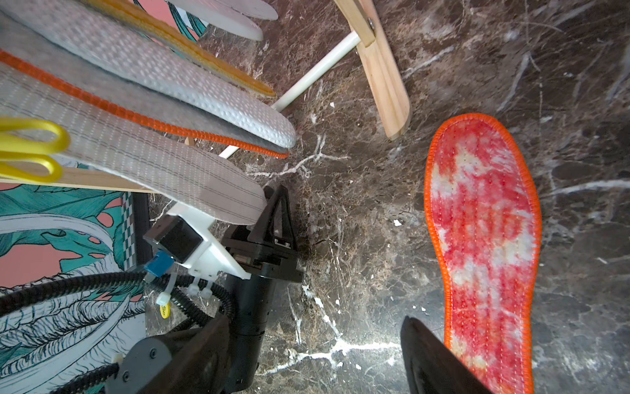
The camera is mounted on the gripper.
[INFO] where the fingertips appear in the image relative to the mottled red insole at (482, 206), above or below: below
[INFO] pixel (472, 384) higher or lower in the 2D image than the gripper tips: lower
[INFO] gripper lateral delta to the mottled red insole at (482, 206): right by 13.8 centimeters
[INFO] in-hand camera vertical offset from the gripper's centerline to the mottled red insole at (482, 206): up by 0.5 centimeters
